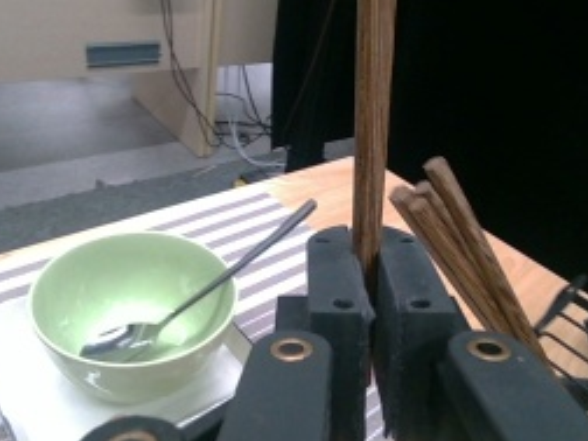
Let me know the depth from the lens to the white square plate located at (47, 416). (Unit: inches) 12.0 in
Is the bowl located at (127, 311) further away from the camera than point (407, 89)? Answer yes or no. no
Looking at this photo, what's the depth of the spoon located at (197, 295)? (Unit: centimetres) 33.8 cm
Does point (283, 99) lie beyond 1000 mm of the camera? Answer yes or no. yes
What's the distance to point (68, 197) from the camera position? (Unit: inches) 58.2 in
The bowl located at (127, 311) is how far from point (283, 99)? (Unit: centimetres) 123.8 cm
